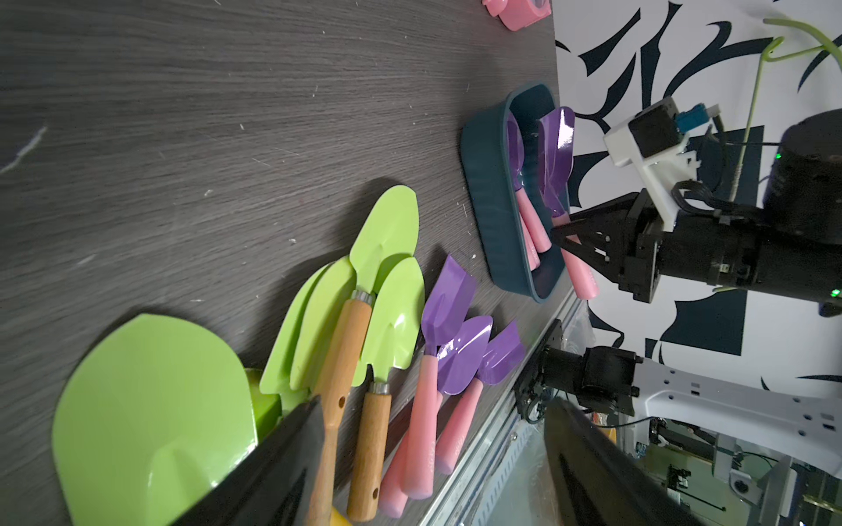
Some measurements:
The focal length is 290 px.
If the purple shovel located at x=504, y=355 were perfectly sharp in this shot, would any blur on the brown handle located at x=364, y=495 come from it being behind the focus or in front of the focus? in front of the focus
Cutting a strip off one side of this photo to lose the brown handle located at x=364, y=495 but keep the purple shovel located at x=504, y=355, which side should I cut, right or left? left
To separate the brown handle located at x=364, y=495 from the purple shovel located at x=504, y=355 by inserting the gripper between them, on which side of the purple shovel located at x=504, y=355 does it enter in the image, right or left? left
